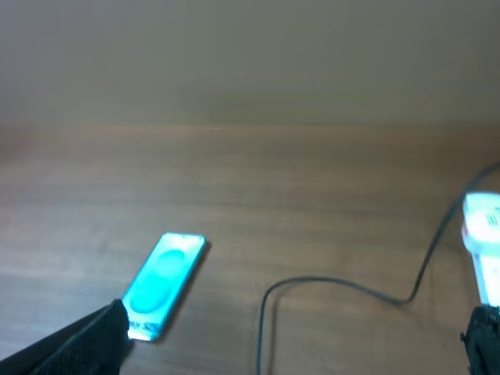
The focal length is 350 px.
- Does the slim blue-screened smartphone at (x=151, y=297) lie closer than 20 centimetres to the tips of the claw?
- nope
